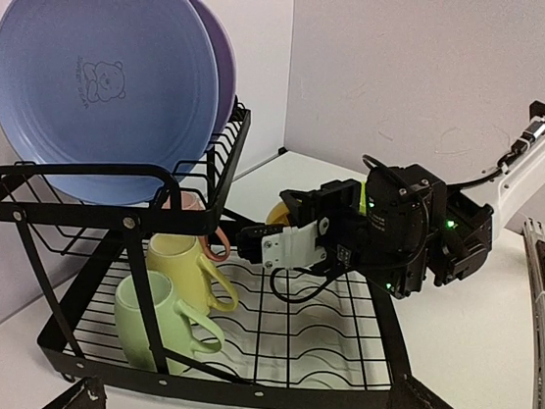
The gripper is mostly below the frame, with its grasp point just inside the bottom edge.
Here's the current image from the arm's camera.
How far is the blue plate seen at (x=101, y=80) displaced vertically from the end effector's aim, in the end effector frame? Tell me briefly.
Just 9.6 centimetres up.
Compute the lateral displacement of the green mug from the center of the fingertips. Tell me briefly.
Best guess: 6.9 centimetres left.
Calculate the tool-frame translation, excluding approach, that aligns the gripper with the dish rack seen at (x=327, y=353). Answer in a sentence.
It's 10.1 centimetres right and 22.0 centimetres down in the gripper's frame.
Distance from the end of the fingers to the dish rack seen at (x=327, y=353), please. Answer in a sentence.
That's about 33.2 centimetres.
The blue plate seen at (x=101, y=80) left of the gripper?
Yes
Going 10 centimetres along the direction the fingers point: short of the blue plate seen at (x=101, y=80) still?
Yes
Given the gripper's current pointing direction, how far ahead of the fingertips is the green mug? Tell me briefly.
18.4 centimetres.
